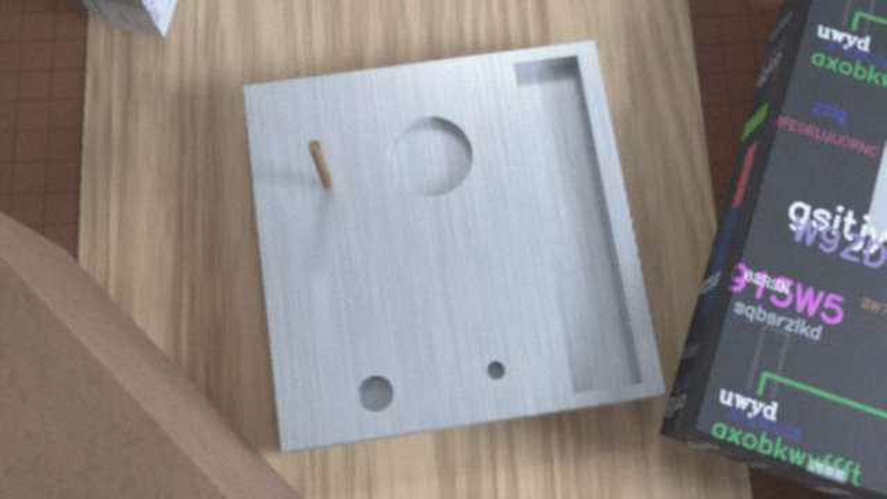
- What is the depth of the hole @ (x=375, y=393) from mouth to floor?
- approx. 0.016m
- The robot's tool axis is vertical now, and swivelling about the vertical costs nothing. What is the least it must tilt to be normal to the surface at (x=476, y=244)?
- approx. 0 deg
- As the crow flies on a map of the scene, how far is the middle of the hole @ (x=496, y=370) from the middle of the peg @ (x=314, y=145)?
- approx. 0.100m
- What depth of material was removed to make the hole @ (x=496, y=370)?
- approx. 0.012m
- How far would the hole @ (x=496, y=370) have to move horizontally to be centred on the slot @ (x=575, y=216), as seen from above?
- approx. 0.070m
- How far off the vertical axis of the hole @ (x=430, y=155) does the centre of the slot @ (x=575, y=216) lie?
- approx. 0.064m
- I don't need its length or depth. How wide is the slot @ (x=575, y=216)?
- approx. 0.027m
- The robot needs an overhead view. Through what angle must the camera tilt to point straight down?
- approx. 14 deg
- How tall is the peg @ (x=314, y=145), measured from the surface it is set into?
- approx. 0.045m
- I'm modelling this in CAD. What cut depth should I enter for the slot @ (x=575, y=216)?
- approx. 0.009m
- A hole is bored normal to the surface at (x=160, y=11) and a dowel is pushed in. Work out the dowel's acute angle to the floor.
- approx. 0 deg
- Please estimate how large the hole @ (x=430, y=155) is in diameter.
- approx. 0.035m
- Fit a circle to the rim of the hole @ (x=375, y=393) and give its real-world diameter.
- approx. 0.014m
